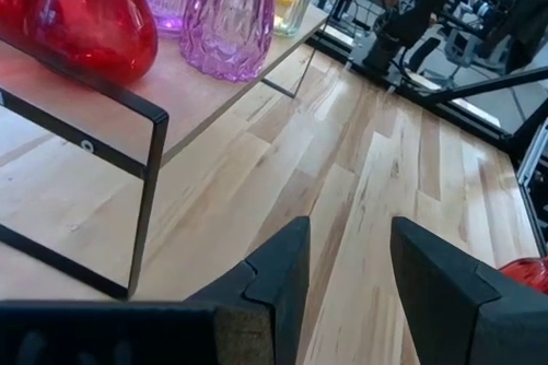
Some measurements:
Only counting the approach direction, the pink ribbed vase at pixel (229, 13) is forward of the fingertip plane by seven inches.
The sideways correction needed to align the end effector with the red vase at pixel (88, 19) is six inches left.
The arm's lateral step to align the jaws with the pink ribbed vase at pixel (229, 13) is three inches left.
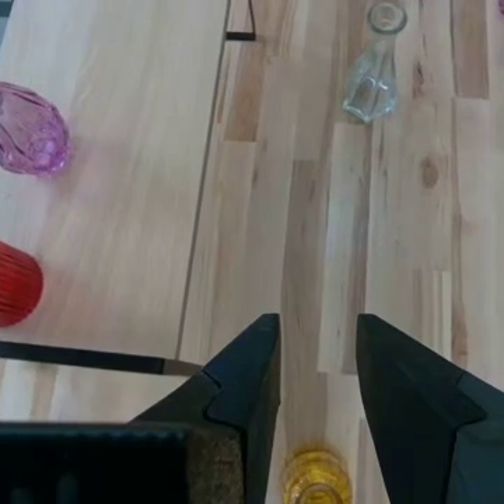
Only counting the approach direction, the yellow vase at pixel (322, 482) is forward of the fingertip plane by six inches.
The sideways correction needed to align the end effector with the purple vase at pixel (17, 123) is eight inches left.
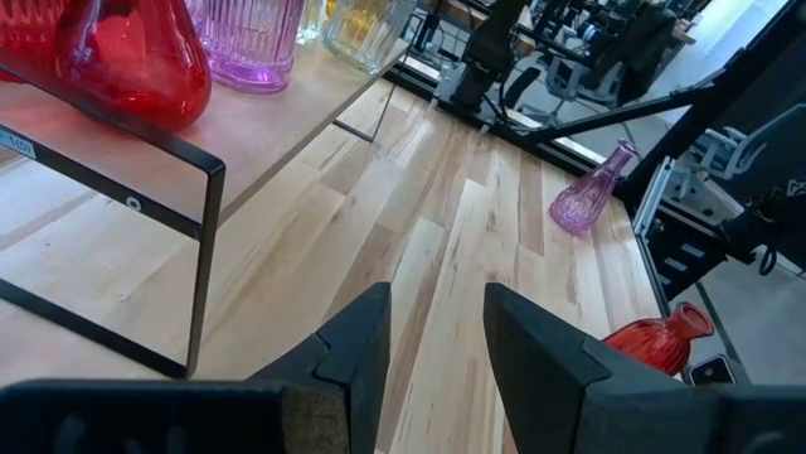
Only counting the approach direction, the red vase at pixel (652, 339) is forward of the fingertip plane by nine inches.
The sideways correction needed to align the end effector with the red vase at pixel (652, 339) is nine inches right.
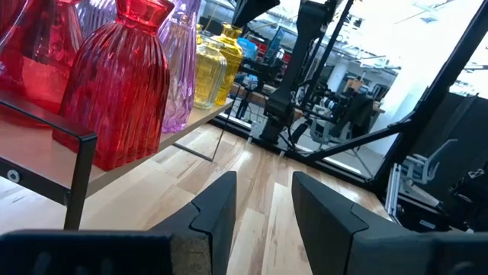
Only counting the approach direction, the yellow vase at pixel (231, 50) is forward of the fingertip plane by thirteen inches.
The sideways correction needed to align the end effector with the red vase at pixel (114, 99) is four inches left.
